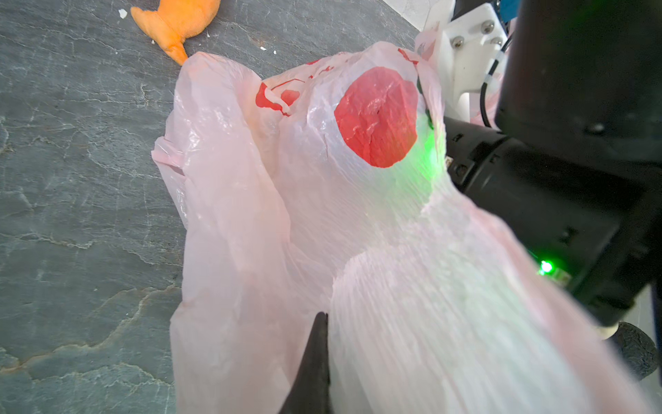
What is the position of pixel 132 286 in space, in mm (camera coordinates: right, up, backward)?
(-141, -60, -165)

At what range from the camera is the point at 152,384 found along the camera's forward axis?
15.4cm

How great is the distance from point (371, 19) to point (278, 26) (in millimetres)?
191

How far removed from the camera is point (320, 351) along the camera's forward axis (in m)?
0.07

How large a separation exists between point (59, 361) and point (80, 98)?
0.18 meters

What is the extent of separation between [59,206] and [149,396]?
5.32 inches

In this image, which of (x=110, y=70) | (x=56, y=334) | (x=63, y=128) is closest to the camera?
(x=56, y=334)

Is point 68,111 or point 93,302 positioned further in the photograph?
point 68,111

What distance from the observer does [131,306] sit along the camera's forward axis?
161 mm

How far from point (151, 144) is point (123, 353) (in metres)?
0.15

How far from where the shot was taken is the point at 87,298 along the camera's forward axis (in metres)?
0.15

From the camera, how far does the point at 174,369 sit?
15.2cm

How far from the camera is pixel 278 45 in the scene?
0.29m

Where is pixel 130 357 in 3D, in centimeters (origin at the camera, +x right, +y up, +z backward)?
(-13.3, -10.0, -15.4)

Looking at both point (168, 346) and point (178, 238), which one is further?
point (178, 238)

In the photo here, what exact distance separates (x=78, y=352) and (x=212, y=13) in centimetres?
28.3

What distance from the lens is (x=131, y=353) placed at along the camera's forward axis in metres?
0.15

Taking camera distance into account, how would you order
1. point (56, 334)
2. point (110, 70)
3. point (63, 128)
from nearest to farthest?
point (56, 334) → point (63, 128) → point (110, 70)

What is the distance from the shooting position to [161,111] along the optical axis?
0.685 ft

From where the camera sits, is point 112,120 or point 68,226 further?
point 112,120

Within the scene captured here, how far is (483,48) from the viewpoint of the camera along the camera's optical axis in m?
0.14

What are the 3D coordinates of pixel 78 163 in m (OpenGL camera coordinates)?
(-0.188, 0.023, -0.172)

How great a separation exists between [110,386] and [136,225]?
0.10 meters
